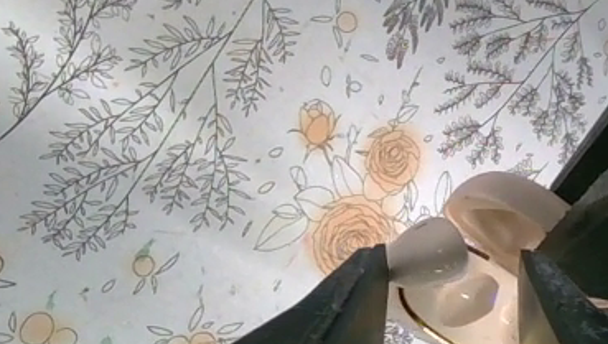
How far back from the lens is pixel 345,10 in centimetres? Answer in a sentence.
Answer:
Relative to the camera, pixel 345,10 sits at a depth of 31.6 centimetres.
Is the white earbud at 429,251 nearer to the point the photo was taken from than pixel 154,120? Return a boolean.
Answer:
true
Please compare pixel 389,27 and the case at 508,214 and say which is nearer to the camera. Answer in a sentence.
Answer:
Comparing how far pixel 389,27 and the case at 508,214 are from the camera, the nearer is the case at 508,214.
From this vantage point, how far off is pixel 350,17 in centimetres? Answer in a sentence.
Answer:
In this image, the depth of pixel 350,17 is roughly 31.6 centimetres.
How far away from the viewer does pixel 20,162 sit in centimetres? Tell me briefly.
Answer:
The z-distance from the camera to pixel 20,162 is 28.7 centimetres.
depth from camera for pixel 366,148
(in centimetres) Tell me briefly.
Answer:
Pixel 366,148 is at a depth of 32.3 centimetres.
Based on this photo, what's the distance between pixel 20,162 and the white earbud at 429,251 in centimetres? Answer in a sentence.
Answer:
Measured point to point, pixel 20,162 and the white earbud at 429,251 are 19.1 centimetres apart.
